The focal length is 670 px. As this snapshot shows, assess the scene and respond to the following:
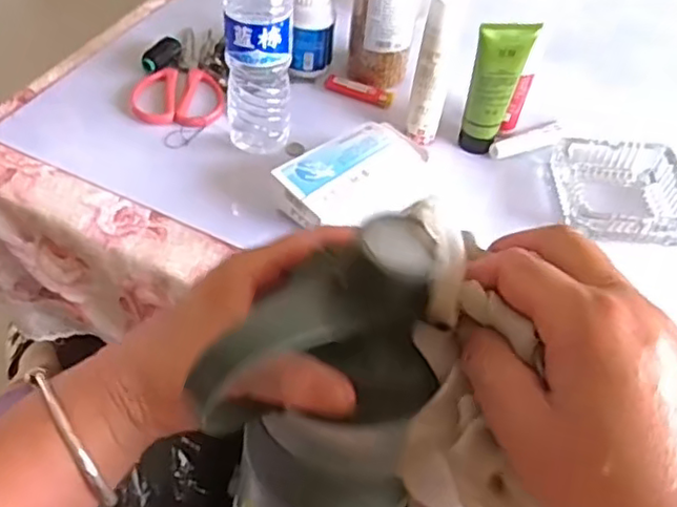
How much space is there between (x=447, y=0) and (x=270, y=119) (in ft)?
0.659

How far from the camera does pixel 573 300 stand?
0.222 m

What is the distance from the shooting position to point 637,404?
0.663 feet

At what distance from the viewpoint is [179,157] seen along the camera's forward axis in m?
0.687

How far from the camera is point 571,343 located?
0.217 metres

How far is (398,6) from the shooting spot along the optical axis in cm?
71.4

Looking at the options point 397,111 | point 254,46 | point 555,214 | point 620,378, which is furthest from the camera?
point 397,111

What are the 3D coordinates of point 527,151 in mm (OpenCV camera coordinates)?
(199, -108, 720)

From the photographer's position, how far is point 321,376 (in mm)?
252

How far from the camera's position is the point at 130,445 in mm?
289

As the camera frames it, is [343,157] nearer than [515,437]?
No

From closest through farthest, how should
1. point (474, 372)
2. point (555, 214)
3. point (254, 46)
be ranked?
point (474, 372), point (254, 46), point (555, 214)

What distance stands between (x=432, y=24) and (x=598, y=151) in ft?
0.728

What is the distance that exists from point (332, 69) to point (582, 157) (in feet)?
0.973

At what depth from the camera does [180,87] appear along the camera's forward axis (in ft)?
2.438

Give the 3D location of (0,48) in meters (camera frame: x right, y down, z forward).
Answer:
(-1.126, -0.683, 2.205)

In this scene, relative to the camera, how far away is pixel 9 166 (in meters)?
0.658

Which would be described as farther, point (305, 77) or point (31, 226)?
point (305, 77)

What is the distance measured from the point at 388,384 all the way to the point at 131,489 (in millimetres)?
473

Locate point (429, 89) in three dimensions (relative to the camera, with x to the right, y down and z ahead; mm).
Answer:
(90, -164, 677)

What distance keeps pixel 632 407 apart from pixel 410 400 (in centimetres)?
9.0

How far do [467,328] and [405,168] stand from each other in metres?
0.383

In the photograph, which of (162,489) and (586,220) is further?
(162,489)
